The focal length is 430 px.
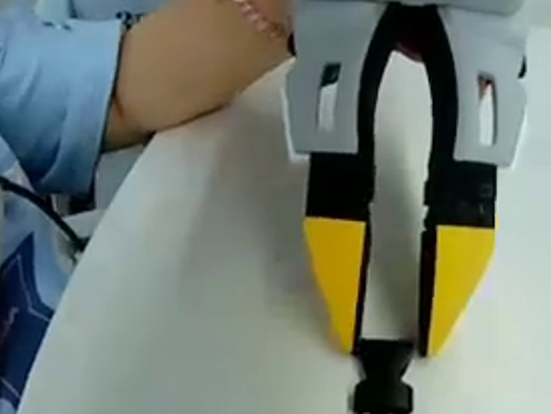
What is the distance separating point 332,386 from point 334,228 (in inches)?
2.35

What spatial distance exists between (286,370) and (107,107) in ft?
0.791

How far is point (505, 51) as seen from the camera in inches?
4.87

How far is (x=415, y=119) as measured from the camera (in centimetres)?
29.8

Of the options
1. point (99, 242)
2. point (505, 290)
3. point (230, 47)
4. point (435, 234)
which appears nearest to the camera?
point (435, 234)

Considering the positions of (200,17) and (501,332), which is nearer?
(501,332)

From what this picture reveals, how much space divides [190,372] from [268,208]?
0.104 metres

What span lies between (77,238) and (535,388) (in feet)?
0.927

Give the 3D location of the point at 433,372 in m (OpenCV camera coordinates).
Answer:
(0.059, 0.062, 0.144)

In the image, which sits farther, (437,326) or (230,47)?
(230,47)

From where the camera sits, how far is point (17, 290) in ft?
0.722

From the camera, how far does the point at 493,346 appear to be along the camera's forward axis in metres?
0.148

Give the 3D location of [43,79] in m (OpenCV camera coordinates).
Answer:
(-0.169, -0.098, 0.264)

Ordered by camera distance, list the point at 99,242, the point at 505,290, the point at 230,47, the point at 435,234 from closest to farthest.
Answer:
the point at 435,234 → the point at 505,290 → the point at 99,242 → the point at 230,47

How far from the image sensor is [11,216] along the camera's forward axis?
0.234 metres

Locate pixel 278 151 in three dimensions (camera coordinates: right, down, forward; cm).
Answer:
(0.1, -3.7, 28.1)

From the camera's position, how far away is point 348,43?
0.135 meters

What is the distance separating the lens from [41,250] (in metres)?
0.247

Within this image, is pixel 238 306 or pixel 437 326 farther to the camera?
pixel 238 306

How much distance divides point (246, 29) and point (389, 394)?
0.225m

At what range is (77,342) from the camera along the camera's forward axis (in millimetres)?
183

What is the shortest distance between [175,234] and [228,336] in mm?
79

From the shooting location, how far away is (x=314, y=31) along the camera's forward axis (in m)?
0.136
